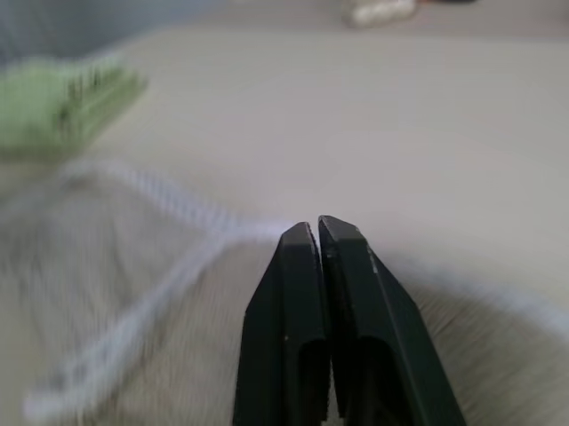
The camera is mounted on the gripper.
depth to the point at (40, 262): 20.4 centimetres
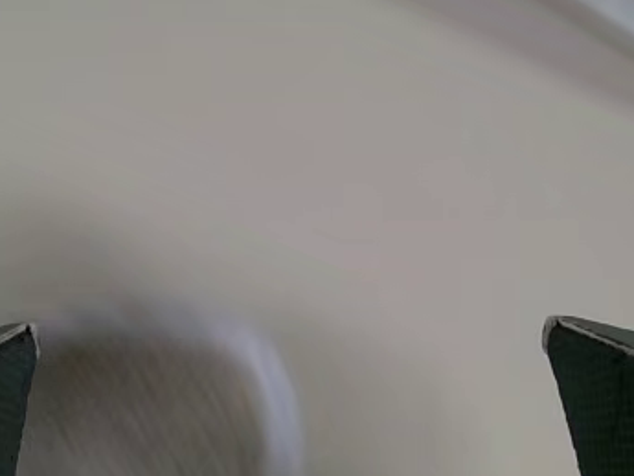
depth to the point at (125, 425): 13.5 centimetres
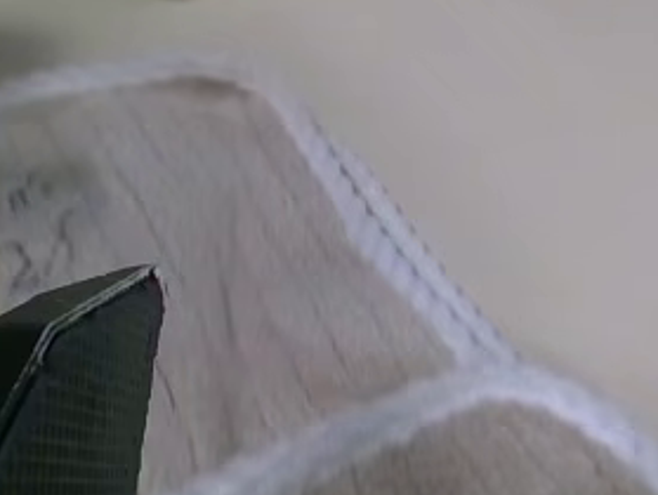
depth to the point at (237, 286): 25.5 centimetres
